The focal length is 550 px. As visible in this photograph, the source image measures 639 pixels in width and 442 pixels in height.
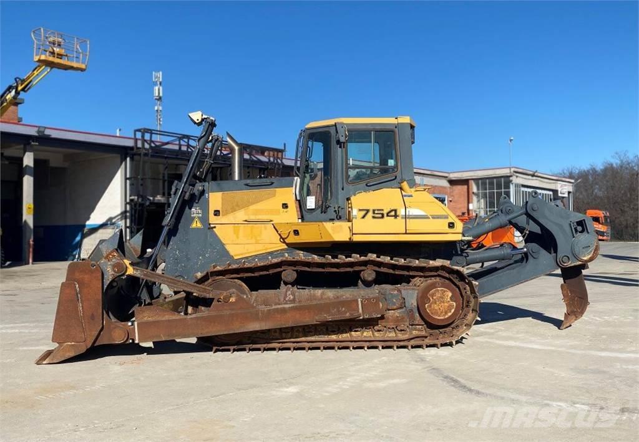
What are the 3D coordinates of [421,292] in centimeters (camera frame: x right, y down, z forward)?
(135, 95, 725)

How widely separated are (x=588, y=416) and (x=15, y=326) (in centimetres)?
913

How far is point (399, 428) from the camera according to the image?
15.1ft

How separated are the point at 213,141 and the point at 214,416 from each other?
4.48m

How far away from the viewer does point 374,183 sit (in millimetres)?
7625

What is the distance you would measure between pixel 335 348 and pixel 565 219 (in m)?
3.84

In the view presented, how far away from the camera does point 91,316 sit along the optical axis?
22.3 feet

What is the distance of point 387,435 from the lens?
4.46 meters

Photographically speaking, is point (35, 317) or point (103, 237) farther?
point (103, 237)

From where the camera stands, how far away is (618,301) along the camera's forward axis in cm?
1147

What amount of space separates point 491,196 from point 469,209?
6.19 ft

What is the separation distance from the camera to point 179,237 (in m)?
8.06

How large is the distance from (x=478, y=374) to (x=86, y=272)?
485cm

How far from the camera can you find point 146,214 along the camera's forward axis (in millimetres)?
19797

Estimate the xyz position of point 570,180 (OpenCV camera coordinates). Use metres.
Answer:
(21.60, -3.49, 47.28)

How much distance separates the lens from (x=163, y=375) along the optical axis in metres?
6.33

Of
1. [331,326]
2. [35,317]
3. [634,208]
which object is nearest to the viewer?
[331,326]

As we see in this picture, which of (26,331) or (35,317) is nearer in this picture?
(26,331)

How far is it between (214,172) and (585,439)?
14364 millimetres

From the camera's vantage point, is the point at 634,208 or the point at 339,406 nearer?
the point at 339,406

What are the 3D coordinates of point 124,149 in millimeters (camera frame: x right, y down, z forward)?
(-8910, -3279, 25125)

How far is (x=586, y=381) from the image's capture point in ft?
19.5

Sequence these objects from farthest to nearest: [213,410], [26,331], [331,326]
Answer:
[26,331]
[331,326]
[213,410]
